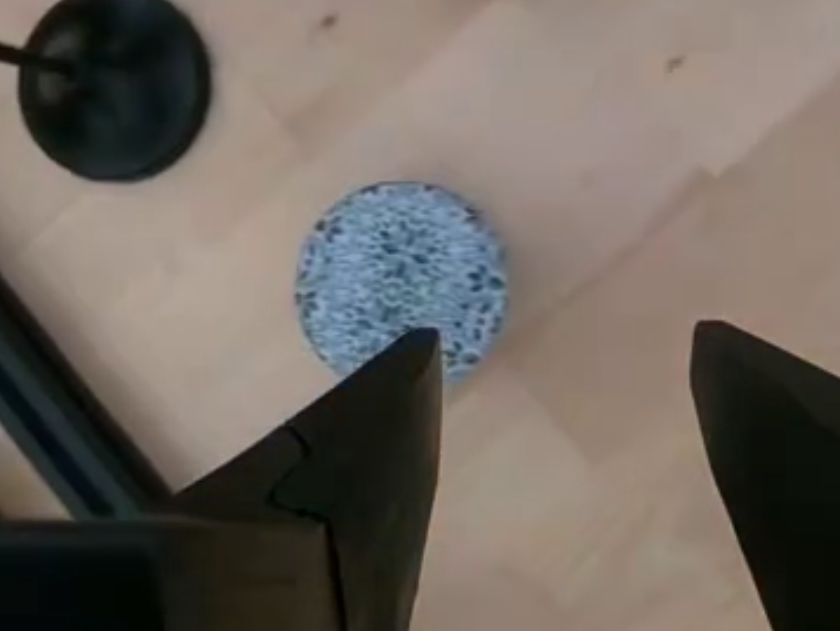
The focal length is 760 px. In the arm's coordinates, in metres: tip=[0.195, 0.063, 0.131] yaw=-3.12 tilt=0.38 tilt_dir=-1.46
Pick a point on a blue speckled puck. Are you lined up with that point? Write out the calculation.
Blue speckled puck: pixel (398, 276)
Going straight down, the gripper lands at: (538, 286)
Gap right in the picture ~ -0.042 m
Gap up in the picture ~ 0.005 m
Picture right, in the arm's axes = (cos(yaw), sin(yaw)) = (cos(-3.12), sin(-3.12)) = (-1.000, -0.022)
Picture up, in the arm's axes = (-sin(yaw), cos(yaw)) = (0.022, -1.000)
Move = gap right * picture right + gap up * picture up = -0.042 * (-1.000, -0.022) + 0.005 * (0.022, -1.000) = (0.042, -0.004) m
Target = tip + move = (0.195, 0.063) + (0.042, -0.004) = (0.237, 0.059) m
Length of the move = sqrt(0.042**2 + (-0.004)**2) = 0.042 m
Lined up (within 0.02 m)? 0.042 >= 0.02, so no
